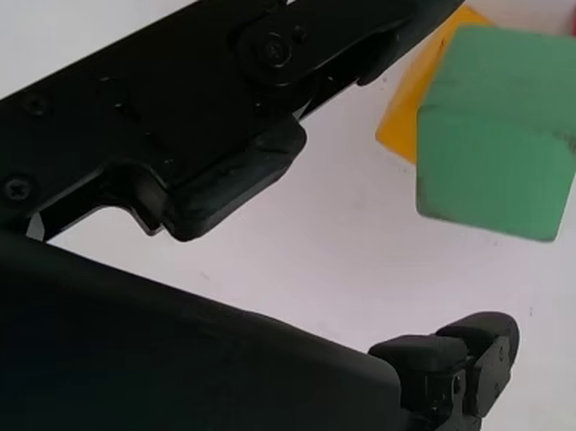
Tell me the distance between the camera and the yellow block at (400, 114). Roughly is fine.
24 centimeters
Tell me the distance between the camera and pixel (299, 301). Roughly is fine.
48 centimeters
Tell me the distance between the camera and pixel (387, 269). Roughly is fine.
40 centimeters
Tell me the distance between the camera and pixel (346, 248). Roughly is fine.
40 centimeters
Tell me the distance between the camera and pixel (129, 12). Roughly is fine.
31 centimeters
